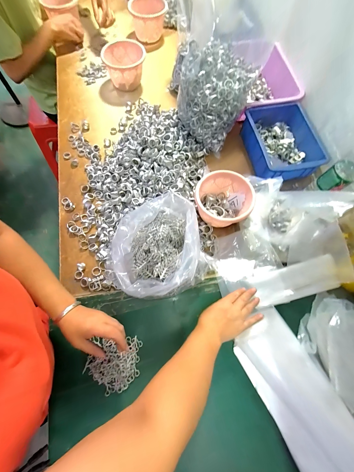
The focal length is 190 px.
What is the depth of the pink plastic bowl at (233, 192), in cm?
51.3
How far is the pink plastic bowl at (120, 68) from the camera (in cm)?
69.9
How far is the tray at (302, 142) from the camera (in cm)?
58.9
